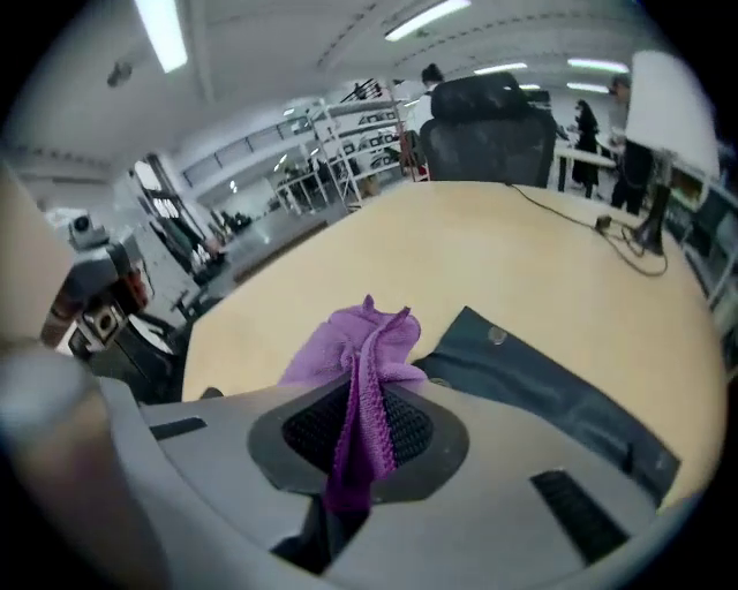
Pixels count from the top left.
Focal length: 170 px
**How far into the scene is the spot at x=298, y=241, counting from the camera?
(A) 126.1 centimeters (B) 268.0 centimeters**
(B) 268.0 centimeters

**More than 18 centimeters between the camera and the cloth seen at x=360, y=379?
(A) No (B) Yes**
(A) No

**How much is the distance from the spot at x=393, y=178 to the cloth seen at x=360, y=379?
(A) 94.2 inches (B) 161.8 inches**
(B) 161.8 inches

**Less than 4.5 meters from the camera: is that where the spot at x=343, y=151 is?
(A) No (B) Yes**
(B) Yes

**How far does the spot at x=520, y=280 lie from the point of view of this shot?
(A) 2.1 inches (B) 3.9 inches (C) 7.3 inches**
(C) 7.3 inches

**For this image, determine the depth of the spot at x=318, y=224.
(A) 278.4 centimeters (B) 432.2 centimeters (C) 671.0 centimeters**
(A) 278.4 centimeters

